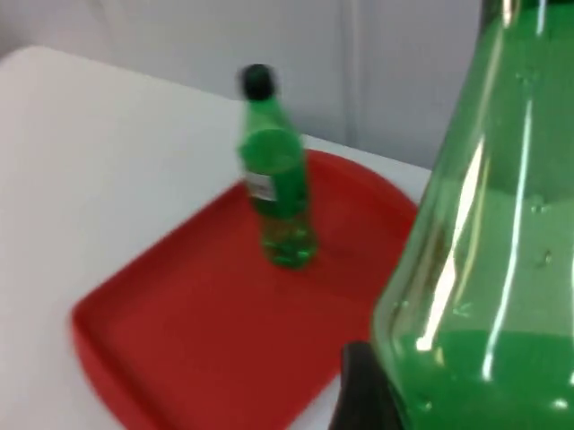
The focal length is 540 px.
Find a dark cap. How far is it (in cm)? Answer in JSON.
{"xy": [257, 81], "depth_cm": 43.5}
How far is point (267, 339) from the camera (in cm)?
55.4
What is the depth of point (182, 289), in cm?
60.5
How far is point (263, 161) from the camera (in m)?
0.481
